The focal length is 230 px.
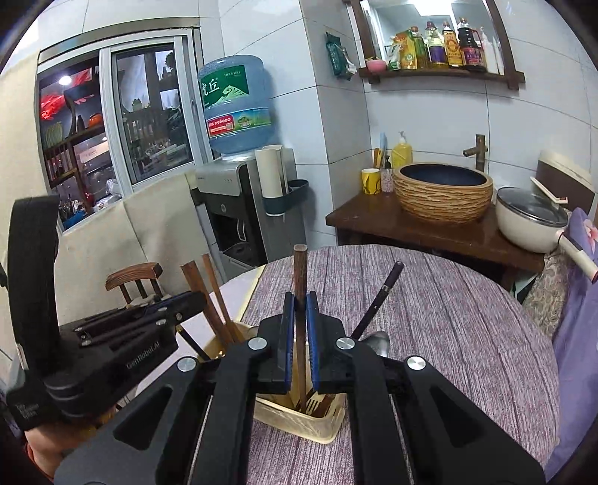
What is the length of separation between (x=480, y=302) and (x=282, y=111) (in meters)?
0.887

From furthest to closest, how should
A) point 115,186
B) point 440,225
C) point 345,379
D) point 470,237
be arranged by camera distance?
point 115,186, point 440,225, point 470,237, point 345,379

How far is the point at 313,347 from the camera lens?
8.0 centimetres

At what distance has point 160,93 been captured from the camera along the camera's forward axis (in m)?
0.722

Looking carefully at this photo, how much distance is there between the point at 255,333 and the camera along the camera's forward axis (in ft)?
0.740

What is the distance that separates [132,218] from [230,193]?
423 millimetres

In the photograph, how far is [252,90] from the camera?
0.670 meters

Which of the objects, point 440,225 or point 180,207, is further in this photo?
point 180,207

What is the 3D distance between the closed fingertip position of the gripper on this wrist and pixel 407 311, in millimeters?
340

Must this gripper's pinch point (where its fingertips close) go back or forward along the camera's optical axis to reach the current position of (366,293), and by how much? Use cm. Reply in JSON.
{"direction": "forward", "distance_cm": 31.9}

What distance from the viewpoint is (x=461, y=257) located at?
566mm

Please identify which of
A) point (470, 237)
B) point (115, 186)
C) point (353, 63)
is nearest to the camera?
point (470, 237)

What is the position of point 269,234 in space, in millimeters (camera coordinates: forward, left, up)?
(864, 113, 25)

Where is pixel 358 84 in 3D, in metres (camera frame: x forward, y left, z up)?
(0.845, -0.266, 0.713)

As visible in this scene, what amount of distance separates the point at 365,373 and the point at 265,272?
51.8cm

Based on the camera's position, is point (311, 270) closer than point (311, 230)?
Yes

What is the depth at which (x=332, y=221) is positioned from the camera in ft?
2.715

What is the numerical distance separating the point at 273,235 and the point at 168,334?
78.2 cm

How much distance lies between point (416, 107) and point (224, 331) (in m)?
1.072

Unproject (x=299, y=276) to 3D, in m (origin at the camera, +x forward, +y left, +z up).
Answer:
(0.114, 0.000, -0.018)

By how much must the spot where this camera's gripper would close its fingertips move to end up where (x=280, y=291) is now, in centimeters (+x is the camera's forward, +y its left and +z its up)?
(36.9, 4.3, -7.5)

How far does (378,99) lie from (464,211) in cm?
67.6

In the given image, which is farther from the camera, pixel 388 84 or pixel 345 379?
pixel 388 84

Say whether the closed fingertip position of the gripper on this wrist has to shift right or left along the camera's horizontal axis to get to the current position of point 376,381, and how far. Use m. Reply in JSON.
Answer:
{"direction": "right", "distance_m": 0.023}

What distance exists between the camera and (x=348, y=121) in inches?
33.24

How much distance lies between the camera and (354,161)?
934 mm

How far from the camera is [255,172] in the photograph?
0.740 m
